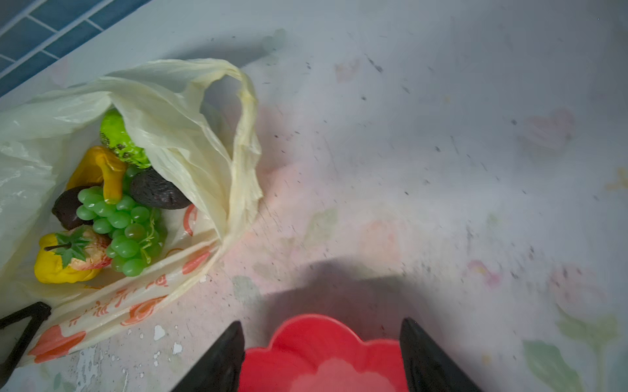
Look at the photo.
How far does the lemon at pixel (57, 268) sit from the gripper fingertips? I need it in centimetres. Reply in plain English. It's 36.7 cm.
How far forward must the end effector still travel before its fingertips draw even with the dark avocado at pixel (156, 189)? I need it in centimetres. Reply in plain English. Looks like 17.0 cm.
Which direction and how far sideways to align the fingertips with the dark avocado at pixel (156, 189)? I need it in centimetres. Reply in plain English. Maybe 18.8 cm to the left.
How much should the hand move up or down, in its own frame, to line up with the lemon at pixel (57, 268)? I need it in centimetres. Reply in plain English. The gripper should go 10.1 cm down.
